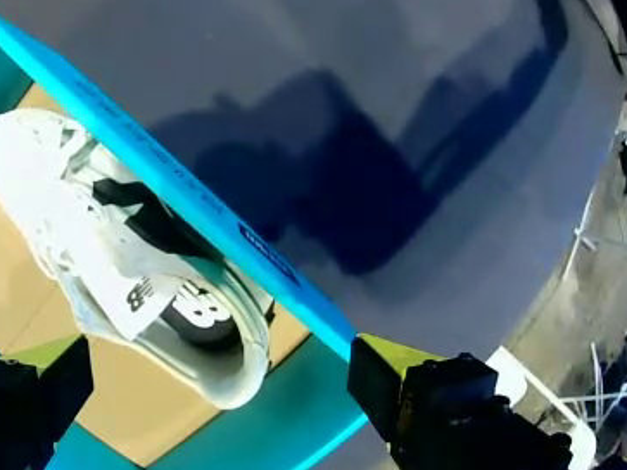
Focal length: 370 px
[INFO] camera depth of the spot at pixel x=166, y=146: 287 mm.
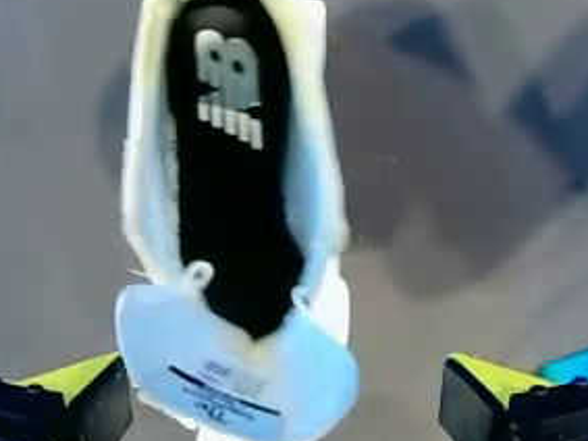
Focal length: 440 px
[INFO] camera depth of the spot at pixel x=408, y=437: 306 mm.
